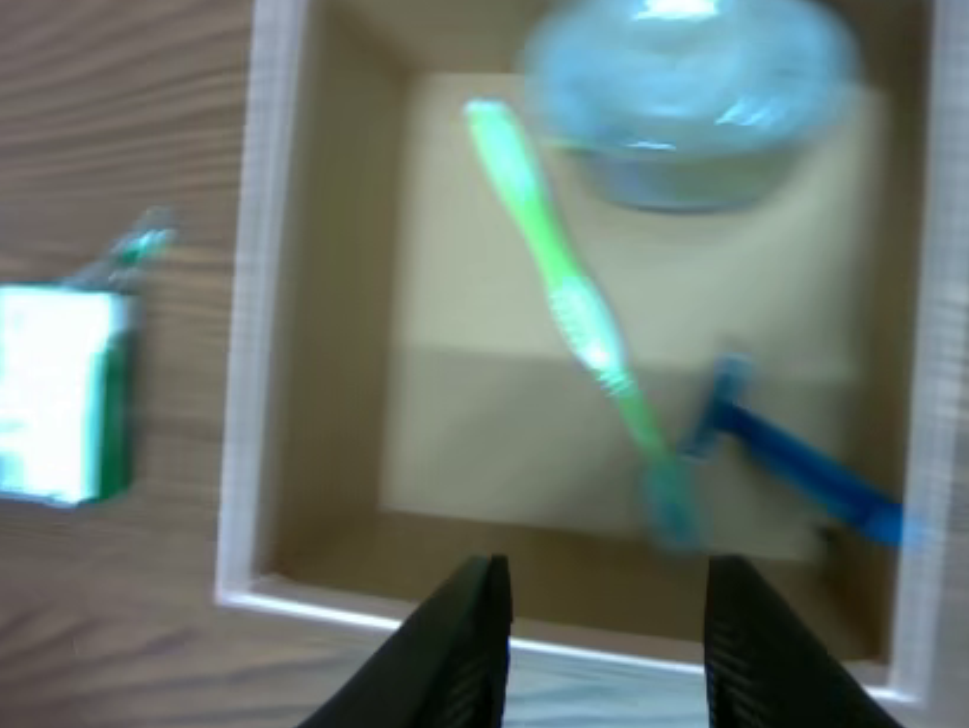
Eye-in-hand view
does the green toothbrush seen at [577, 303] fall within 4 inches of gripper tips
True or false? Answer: false
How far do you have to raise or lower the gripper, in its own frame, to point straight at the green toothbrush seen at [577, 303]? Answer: 1.9 inches down
